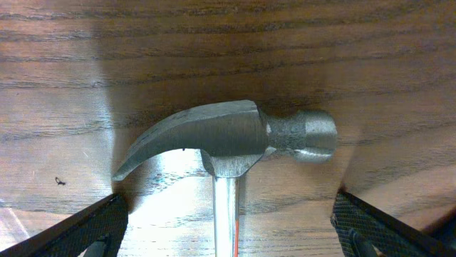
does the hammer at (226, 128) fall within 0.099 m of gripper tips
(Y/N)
Y
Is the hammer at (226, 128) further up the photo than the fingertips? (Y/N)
Y
